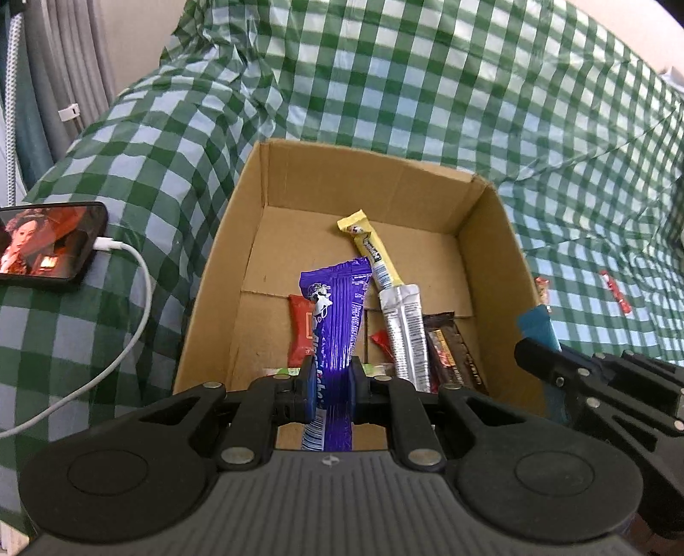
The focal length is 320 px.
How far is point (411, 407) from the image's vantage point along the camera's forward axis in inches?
3.21

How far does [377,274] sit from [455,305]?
0.103 metres

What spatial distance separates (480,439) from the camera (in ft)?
0.201

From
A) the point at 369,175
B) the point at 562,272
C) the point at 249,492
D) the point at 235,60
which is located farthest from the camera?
the point at 562,272

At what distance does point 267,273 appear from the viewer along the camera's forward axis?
1.117 ft

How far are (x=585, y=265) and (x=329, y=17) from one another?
62.6 centimetres

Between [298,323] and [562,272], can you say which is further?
[562,272]

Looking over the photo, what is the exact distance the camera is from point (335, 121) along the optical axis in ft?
1.614

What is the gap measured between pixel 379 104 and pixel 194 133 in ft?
1.032

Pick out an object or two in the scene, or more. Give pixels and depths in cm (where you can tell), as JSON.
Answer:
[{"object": "white cable", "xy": [146, 311]}, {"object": "yellow bar", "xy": [371, 250]}, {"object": "silver packet", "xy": [406, 329], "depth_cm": 29.6}, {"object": "cardboard box", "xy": [492, 239], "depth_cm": 32.6}, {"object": "red packet", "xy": [302, 329], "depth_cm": 30.2}, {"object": "purple snack packet", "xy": [336, 316], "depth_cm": 14.5}]

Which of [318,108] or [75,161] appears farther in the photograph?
[318,108]

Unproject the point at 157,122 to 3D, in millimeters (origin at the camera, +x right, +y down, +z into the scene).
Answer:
(-197, -183, 283)

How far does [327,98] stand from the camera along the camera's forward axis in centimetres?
46.7

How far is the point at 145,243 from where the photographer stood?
0.778 ft

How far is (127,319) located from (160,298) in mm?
55

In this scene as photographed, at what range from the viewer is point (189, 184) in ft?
0.983

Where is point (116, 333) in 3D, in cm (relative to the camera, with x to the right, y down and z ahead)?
(-16.2, 3.6, 19.6)

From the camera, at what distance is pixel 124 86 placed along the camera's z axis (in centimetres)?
60.4
